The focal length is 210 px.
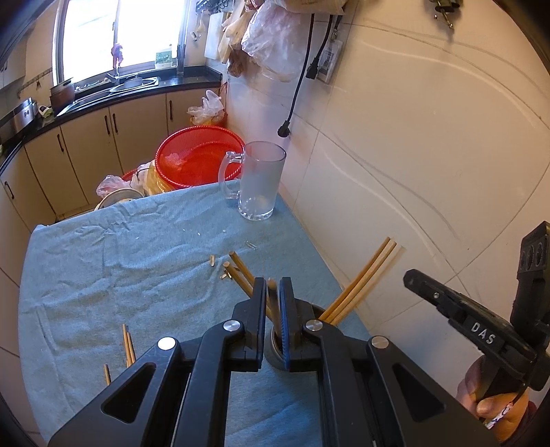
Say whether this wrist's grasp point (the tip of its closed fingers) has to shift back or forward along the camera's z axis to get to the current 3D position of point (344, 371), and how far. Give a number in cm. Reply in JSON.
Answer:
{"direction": "back", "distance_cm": 7.6}

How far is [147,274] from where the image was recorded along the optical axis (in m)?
0.32

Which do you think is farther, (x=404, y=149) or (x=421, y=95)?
(x=404, y=149)

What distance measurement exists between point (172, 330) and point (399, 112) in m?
0.53

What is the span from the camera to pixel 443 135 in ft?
0.75

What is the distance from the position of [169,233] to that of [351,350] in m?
0.40

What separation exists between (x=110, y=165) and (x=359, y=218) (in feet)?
4.86

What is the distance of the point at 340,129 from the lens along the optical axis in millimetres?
425

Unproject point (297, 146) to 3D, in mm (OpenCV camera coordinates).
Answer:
(73, -246, 591)

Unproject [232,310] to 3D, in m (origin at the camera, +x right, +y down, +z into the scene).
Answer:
(-0.066, 0.131, 0.319)

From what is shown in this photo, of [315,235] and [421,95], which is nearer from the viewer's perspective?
[421,95]

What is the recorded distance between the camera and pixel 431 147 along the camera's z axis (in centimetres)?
25.5

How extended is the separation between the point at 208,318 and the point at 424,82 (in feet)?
1.73

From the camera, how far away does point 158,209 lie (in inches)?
16.56

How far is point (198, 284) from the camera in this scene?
1.094 feet

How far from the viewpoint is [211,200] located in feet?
1.54

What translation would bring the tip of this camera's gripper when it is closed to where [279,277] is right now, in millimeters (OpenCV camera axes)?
(12, 53, 246)

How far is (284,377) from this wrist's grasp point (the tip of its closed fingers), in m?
0.23

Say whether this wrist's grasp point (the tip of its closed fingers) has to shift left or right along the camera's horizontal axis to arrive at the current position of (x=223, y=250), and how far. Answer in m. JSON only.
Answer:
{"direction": "left", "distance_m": 0.092}

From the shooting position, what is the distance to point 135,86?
900 mm

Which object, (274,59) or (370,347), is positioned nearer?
(370,347)

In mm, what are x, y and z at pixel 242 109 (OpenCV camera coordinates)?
(-142, -558, 863)

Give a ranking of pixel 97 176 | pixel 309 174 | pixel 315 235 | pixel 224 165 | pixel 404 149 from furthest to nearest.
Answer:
pixel 97 176 → pixel 315 235 → pixel 309 174 → pixel 224 165 → pixel 404 149

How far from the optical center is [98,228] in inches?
13.73

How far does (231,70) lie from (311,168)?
0.62 metres

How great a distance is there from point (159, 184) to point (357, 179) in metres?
0.61

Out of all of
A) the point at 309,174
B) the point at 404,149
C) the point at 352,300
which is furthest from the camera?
the point at 309,174
